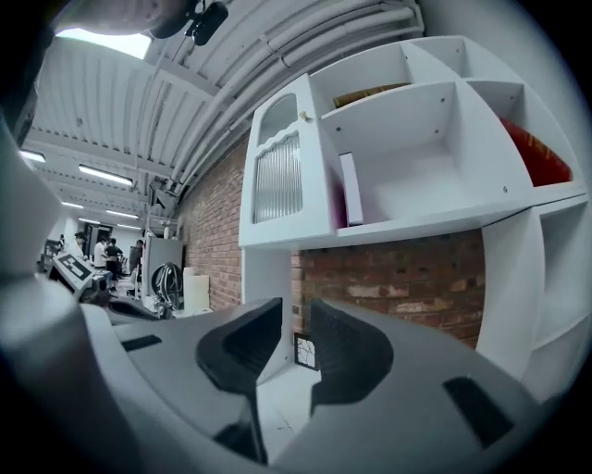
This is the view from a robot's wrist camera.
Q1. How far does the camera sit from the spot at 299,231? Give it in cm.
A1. 29 centimetres

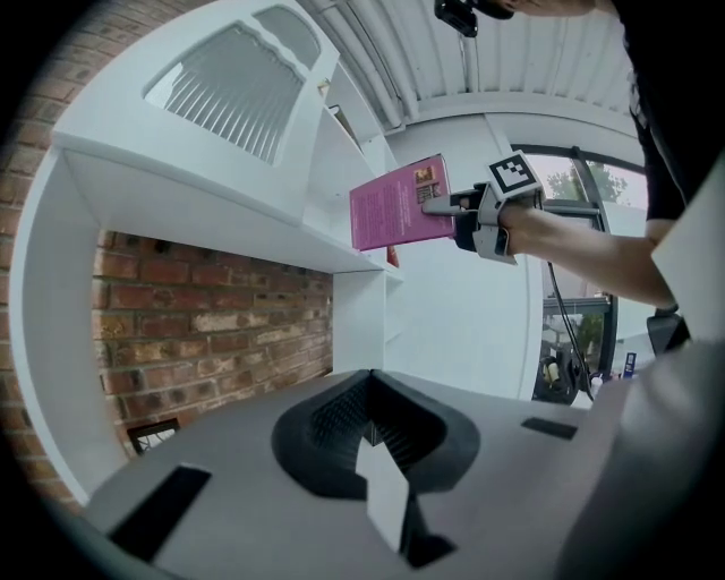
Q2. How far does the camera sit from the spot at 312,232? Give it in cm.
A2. 27 centimetres

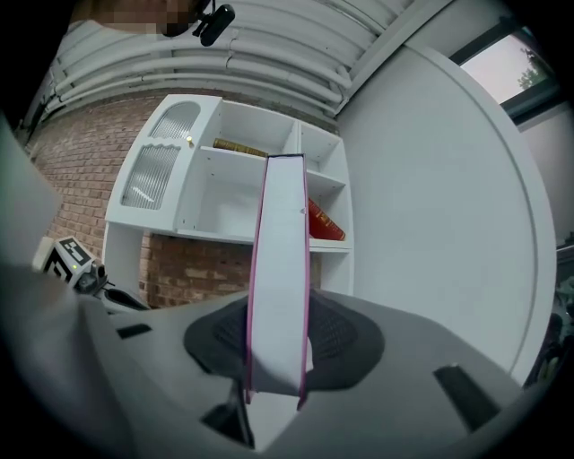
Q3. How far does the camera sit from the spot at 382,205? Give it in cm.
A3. 77 centimetres

